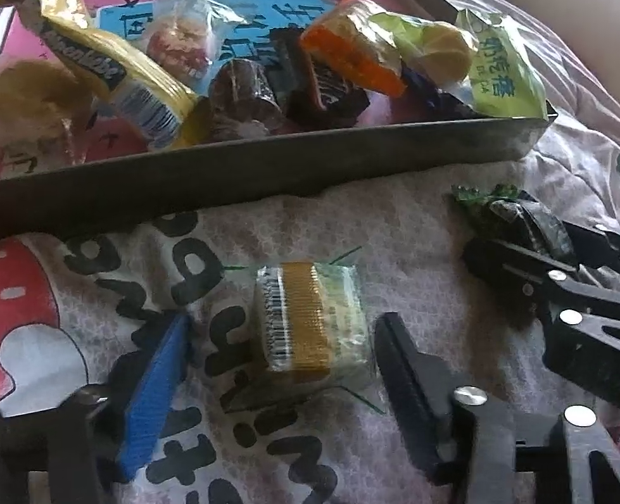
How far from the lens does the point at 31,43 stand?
155 millimetres

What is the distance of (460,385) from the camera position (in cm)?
8.2

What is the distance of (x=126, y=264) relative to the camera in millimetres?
115

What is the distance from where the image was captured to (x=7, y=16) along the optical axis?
0.152 m

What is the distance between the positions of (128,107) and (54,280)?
6.5cm

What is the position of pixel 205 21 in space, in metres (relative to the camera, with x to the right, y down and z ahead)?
(-0.044, -0.099, 0.143)

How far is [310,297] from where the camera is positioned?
0.363 feet

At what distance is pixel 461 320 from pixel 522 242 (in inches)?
1.78

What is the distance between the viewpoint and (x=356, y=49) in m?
0.151

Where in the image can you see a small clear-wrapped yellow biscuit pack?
(310, 323)

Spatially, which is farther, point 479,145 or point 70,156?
point 479,145

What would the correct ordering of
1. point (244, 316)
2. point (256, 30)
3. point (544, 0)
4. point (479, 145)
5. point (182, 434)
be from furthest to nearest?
point (544, 0) → point (256, 30) → point (479, 145) → point (244, 316) → point (182, 434)

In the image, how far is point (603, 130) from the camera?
0.939 feet

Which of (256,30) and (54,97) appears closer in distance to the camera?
(54,97)

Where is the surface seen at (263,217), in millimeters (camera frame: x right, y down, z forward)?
(-16, -12, 139)

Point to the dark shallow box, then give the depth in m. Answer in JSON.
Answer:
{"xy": [230, 177], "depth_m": 0.126}

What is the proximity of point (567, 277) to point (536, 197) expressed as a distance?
8.9cm

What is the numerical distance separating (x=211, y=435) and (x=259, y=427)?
0.015m

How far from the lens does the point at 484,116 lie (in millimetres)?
171
